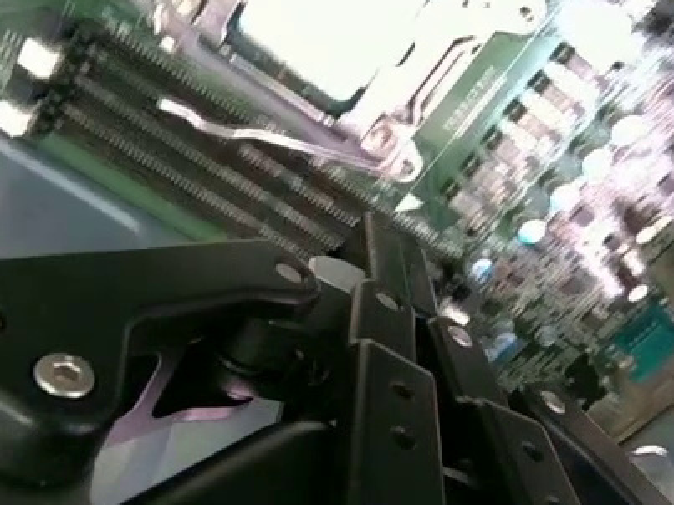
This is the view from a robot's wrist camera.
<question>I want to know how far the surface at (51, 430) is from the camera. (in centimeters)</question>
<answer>6.7</answer>
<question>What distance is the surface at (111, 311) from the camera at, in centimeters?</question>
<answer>8.6</answer>
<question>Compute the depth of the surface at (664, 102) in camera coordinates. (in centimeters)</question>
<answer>20.6</answer>
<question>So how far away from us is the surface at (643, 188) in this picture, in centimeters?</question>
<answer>21.9</answer>
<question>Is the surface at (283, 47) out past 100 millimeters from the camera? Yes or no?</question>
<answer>yes</answer>
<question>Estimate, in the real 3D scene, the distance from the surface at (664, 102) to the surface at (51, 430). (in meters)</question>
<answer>0.200</answer>
